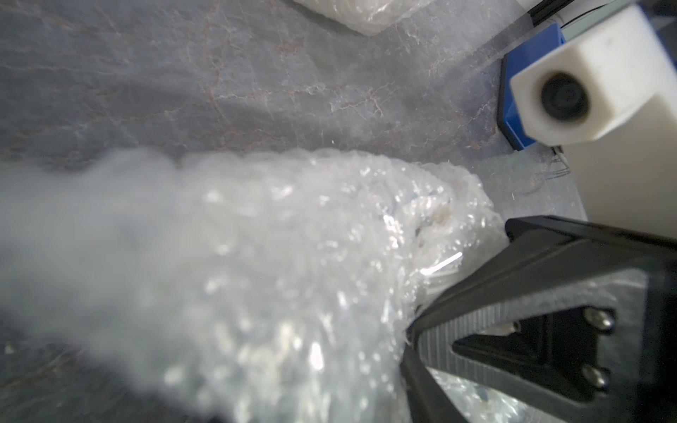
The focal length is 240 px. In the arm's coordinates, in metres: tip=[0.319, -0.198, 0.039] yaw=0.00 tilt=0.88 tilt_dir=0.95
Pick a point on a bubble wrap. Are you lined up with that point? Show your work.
Bubble wrap: at (367, 16)
Where the gripper would land, going straight down: (299, 330)
Gap right in the picture ≈ 0.011 m
Gap up in the picture ≈ 0.147 m
Picture right, in the arm's axes = (cos(yaw), sin(yaw)) = (cos(0.00), sin(0.00)) = (1.000, 0.000)
Picture up, in the arm's axes = (-sin(yaw), cos(yaw)) = (0.000, 1.000)
Move = gap right × picture right + gap up × picture up = 0.011 × (1.000, 0.000) + 0.147 × (0.000, 1.000) = (0.011, 0.147) m
New position = tip + move = (0.319, -0.198) + (0.011, 0.147) = (0.330, -0.051) m
Distance to move = √(0.011² + 0.147²) = 0.147 m
Lined up (within 0.02 m)? 0.147 ≥ 0.02, so no
